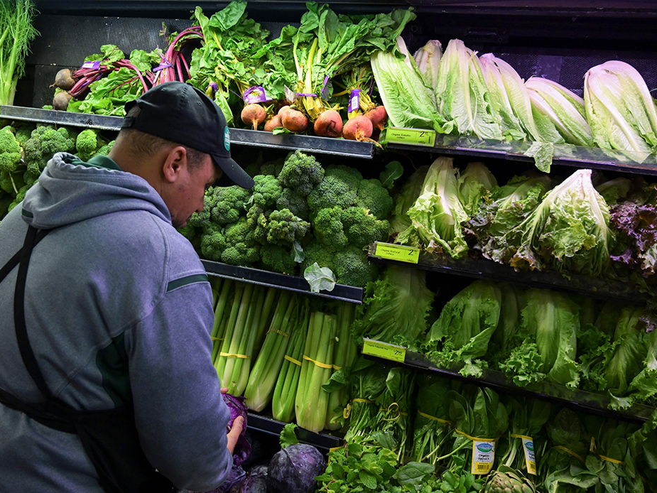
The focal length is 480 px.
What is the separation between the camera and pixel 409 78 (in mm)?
2494

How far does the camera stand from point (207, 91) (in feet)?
9.41

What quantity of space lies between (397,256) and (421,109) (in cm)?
73

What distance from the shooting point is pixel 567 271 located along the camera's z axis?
201 centimetres

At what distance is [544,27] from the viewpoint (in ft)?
8.50

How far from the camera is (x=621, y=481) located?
207 centimetres

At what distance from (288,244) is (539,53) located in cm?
174

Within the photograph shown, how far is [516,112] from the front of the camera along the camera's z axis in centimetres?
236

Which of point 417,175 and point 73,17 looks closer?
point 417,175

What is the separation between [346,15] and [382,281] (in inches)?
62.5

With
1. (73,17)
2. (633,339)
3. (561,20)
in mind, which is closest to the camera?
(633,339)

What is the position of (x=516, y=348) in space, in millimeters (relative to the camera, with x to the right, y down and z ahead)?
(842, 456, 2155)

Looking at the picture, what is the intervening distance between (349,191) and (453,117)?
622 mm

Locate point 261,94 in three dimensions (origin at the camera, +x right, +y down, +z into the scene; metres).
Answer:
(-0.37, -0.83, 2.64)

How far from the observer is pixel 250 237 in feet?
8.57

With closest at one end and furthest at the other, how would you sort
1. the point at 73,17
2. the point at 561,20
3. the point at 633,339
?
the point at 633,339
the point at 561,20
the point at 73,17

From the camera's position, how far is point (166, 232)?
126cm

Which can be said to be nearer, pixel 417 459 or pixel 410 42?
pixel 417 459

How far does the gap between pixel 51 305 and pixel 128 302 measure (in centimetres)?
19

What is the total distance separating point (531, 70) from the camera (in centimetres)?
268

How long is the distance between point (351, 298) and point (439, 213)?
585 mm

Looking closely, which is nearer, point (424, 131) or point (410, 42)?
point (424, 131)

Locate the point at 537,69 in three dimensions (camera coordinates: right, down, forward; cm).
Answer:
(116, -98, 267)
